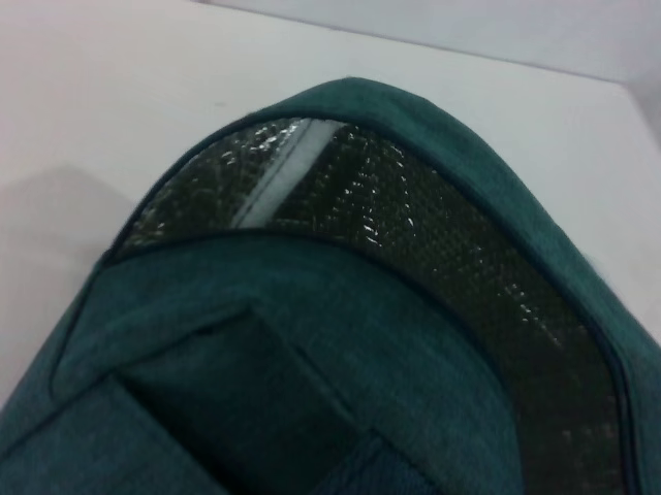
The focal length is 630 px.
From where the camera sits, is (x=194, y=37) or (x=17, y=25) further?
(x=194, y=37)

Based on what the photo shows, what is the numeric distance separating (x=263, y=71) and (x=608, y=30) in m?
0.40

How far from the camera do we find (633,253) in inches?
24.64

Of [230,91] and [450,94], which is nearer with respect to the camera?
[230,91]

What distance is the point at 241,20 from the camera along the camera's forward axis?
1.388 ft

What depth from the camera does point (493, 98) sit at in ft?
1.93

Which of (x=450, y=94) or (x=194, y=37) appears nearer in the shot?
(x=194, y=37)

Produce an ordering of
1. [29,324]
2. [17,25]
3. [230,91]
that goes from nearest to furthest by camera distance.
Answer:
[29,324] → [17,25] → [230,91]

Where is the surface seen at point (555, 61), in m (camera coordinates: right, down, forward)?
(0.241, -0.197, 0.661)

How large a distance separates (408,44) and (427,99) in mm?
64

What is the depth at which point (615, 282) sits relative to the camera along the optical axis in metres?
0.58

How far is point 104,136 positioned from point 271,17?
7.03 inches

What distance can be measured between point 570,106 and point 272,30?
0.39m

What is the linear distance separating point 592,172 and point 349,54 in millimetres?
313

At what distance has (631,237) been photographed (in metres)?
0.64

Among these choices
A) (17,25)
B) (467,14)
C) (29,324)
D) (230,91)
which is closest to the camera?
(29,324)

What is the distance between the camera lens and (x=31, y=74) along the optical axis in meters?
0.31

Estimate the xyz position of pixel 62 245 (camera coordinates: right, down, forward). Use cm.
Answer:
(-11.7, -0.2, 28.4)

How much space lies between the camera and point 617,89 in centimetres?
78.1

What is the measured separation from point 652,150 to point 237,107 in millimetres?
599

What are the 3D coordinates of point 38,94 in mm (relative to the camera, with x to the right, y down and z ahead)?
(-139, -76, 310)

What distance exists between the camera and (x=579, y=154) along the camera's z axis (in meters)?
0.65

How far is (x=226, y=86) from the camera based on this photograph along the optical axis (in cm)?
39.0
